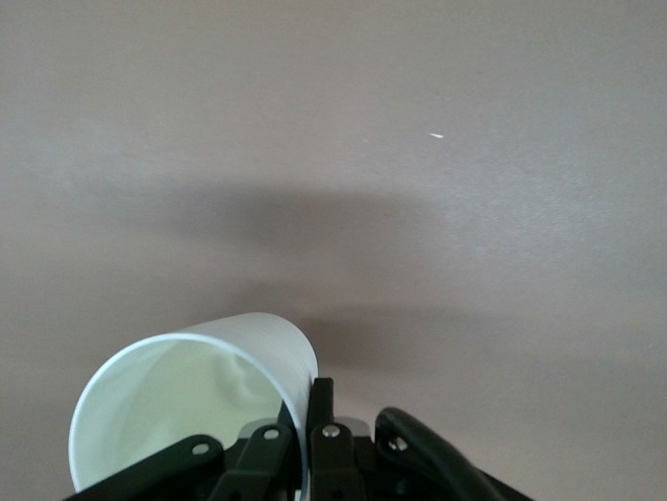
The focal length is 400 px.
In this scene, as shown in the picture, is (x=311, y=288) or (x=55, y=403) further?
(x=55, y=403)

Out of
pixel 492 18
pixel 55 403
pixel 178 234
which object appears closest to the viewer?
pixel 492 18

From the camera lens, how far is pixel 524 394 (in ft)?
0.761

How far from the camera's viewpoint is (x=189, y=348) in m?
0.196

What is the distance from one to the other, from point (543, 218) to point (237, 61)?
197mm

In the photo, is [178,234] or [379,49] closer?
[379,49]

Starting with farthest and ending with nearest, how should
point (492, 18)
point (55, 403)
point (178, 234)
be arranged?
point (55, 403)
point (178, 234)
point (492, 18)

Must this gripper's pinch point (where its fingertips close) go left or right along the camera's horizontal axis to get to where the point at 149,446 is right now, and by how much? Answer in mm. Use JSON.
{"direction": "left", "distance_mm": 65}

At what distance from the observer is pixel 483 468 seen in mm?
239

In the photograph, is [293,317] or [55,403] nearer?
[293,317]

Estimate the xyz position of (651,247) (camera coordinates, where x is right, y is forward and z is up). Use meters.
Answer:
(0.170, 0.215, 0.002)

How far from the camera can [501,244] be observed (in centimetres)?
22.6

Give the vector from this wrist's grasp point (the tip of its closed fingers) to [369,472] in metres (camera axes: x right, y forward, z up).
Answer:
(0.020, -0.058, 0.002)

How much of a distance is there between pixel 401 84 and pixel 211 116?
11.4cm

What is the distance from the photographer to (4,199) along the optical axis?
266 millimetres

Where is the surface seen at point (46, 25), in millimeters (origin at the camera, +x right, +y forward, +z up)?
(-181, 250, 142)

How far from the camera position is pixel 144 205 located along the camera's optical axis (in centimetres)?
25.3

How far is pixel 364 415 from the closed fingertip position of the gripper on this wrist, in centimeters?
9.6

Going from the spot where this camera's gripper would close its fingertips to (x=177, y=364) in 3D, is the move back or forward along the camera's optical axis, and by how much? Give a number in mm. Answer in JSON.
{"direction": "forward", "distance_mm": 25}

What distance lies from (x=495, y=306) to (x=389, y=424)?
13.6 centimetres

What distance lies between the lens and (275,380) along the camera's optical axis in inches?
5.05

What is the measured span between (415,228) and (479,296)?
0.054 meters

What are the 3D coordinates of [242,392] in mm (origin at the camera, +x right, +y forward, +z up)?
(-49, 212, -74)

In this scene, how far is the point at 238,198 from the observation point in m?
0.244

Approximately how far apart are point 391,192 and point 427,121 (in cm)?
4.4

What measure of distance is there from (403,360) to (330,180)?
115 millimetres

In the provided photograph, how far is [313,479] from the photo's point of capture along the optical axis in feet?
0.298
